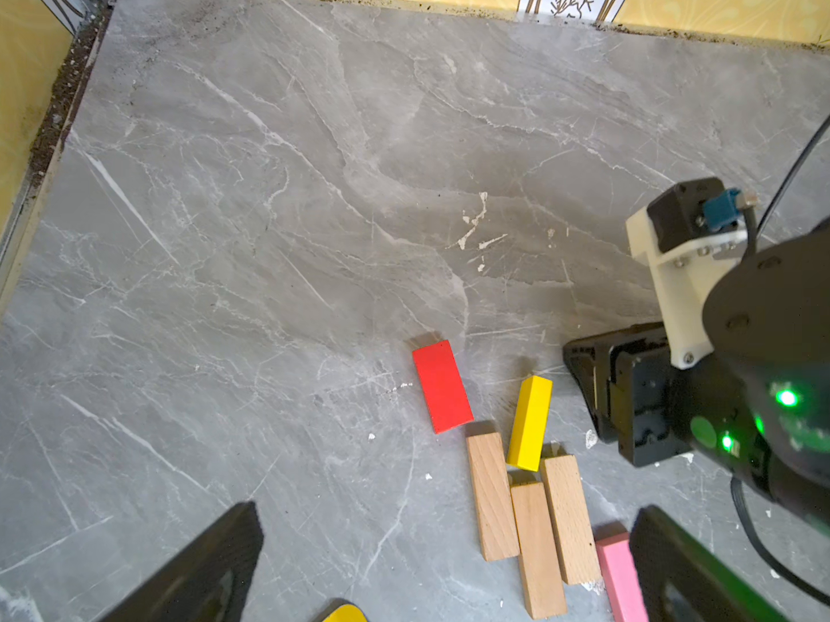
What lateral correction lines the TCP up with the yellow block at <530, 421>, in centimetres? Round it.
right: 7 cm

Gripper needs to face the pink block at <623, 595>. What's the shift across and up/down, in centimetres? Round it.
right: 12 cm; down: 19 cm

The yellow block at <530, 421>: how far in front of the fingers, along the direction the hand points, in centimetres? Round it.
15 cm

remaining gripper advance to the pink block at <623, 595>, in centimetres? Round it.
9 cm

